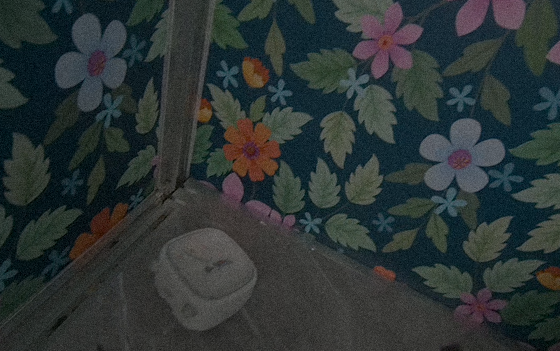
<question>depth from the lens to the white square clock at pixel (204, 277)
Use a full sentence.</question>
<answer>The estimated depth of the white square clock at pixel (204, 277) from the camera is 35.8 centimetres.</answer>
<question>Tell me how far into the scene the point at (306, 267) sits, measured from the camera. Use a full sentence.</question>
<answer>The distance between the lens and the point at (306, 267) is 45.5 centimetres.</answer>
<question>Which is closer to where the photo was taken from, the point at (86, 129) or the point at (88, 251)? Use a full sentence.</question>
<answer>Out of the point at (86, 129) and the point at (88, 251), closest to the camera is the point at (86, 129).</answer>
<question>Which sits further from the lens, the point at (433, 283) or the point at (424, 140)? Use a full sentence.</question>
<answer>For the point at (424, 140) versus the point at (433, 283), the deeper object is the point at (433, 283).</answer>
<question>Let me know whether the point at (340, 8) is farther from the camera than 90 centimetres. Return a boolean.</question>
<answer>False</answer>
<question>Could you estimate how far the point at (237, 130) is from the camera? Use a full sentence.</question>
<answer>The point at (237, 130) has a depth from the camera of 48.9 centimetres.</answer>
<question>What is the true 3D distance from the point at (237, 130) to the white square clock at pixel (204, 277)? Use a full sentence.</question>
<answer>A straight line from the point at (237, 130) to the white square clock at pixel (204, 277) would be 20.5 centimetres long.</answer>
